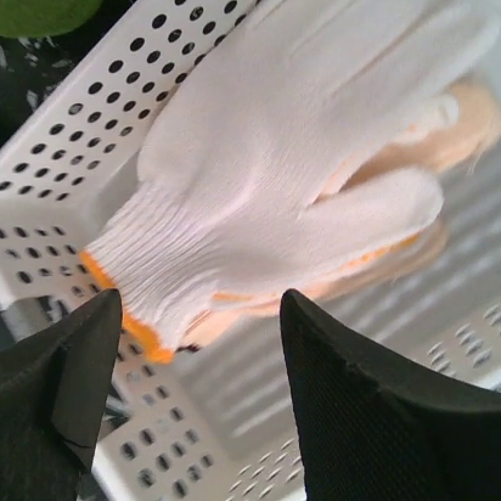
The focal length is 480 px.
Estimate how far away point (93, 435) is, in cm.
11.5
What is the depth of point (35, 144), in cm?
24.3
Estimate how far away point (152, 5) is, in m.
0.212
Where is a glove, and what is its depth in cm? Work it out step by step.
Position in the image: (358, 38)
Edges: (129, 330), (458, 1)
Apparent size = √((458 - 129)² + (330 - 1)²) = 465 px
Actual size ≈ 21.7 cm
Distance from the camera = focal length · actual size / apparent size = 480 · 21.7 / 465 = 22.4 cm
